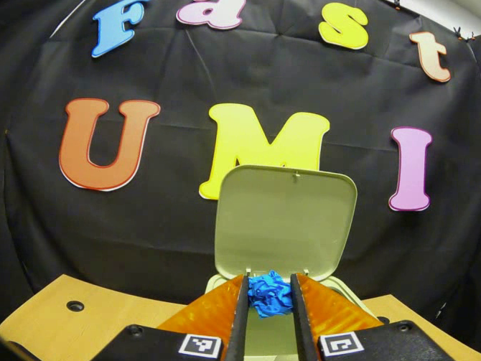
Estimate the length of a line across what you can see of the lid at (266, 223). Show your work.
Physical size ≈ 17.7 cm
Edge pixels: (216, 220), (350, 228)
Size in the image = √((350 - 216)² + (228 - 220)²) = 134 px
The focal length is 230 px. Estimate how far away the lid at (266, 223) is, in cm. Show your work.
Distance from the camera = focal length × physical size / size in the image = 230 × 17.7 / 134 = 30.4 cm
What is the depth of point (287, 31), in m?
0.59
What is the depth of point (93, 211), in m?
0.48
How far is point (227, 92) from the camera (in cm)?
59.1
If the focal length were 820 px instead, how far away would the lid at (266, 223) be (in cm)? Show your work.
Distance from the camera = focal length × physical size / size in the image = 820 × 17.7 / 134 = 108.3 cm
